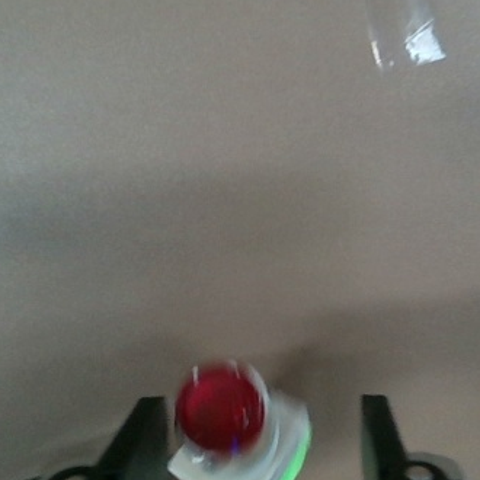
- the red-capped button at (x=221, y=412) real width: 2.8 cm
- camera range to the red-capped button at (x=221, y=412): 16.8 cm
